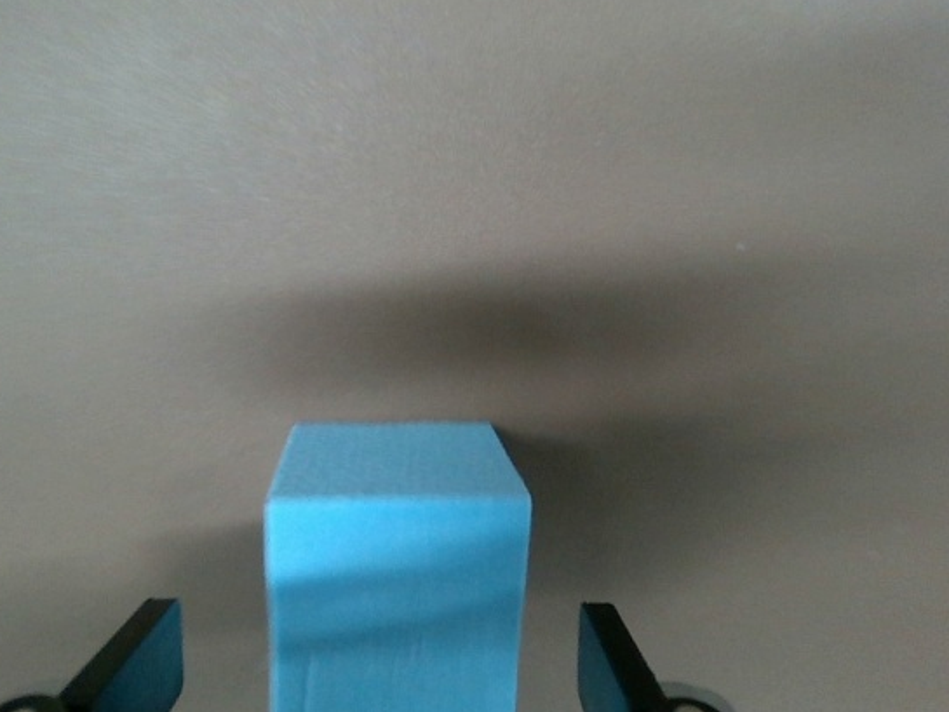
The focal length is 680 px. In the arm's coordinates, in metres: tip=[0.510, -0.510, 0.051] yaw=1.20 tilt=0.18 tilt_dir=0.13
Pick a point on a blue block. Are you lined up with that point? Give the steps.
Blue block: pixel (399, 608)
Spot straight below the gripper: (382, 615)
Gap right in the image ≈ 0.004 m
Gap up in the image ≈ 0.014 m
Image right, in the arm's axes = (cos(yaw), sin(yaw)) = (cos(1.20), sin(1.20)) = (0.362, 0.932)
Image up, in the arm's axes = (-sin(yaw), cos(yaw)) = (-0.932, 0.362)
Move = gap right · image right + gap up · image up = 0.004 · (0.362, 0.932) + 0.014 · (-0.932, 0.362) = (-0.012, 0.009) m
Goal = tip + move = (0.510, -0.510) + (-0.012, 0.009) = (0.498, -0.501) m
Length of the move = √((-0.012)² + 0.009²) = 0.015 m
Lined up (within 0.02 m)? 0.015 < 0.02, so yes
